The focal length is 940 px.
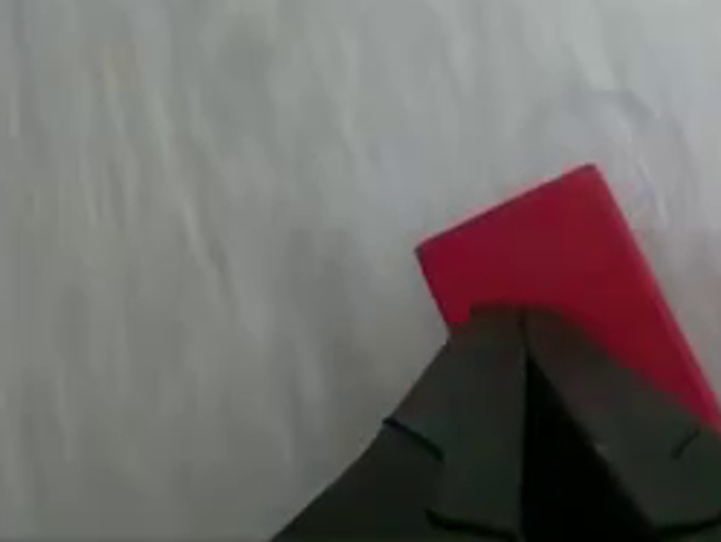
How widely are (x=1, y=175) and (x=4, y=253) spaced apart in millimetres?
12

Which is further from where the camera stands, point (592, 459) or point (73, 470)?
point (73, 470)

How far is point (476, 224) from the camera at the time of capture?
0.11m

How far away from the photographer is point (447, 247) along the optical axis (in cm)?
11.1

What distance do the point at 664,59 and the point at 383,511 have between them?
0.08 meters

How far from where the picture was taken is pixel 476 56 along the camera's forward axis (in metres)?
0.12

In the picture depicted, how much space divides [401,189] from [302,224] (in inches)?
0.56

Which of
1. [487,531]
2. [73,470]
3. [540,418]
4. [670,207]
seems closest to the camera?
[487,531]

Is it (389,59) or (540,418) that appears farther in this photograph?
(389,59)

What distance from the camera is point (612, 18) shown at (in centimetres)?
11.6

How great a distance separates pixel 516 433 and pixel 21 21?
10.5 centimetres

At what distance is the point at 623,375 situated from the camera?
0.275ft

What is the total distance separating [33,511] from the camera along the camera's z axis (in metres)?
0.14

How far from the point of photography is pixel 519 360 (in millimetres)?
89

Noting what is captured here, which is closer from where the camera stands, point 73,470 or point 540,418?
point 540,418

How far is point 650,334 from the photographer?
0.10 m

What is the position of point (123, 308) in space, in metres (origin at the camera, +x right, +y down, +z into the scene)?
(-0.033, 0.005, 0.134)

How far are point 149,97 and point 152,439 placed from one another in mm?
47

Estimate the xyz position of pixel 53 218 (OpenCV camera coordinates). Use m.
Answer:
(-0.044, -0.008, 0.137)

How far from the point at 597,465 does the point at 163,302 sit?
0.08 m

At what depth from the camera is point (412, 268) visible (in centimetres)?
12.2

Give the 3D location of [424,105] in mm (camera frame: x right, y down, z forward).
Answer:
(9, -22, 123)

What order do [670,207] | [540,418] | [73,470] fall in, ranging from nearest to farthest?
[540,418] → [670,207] → [73,470]
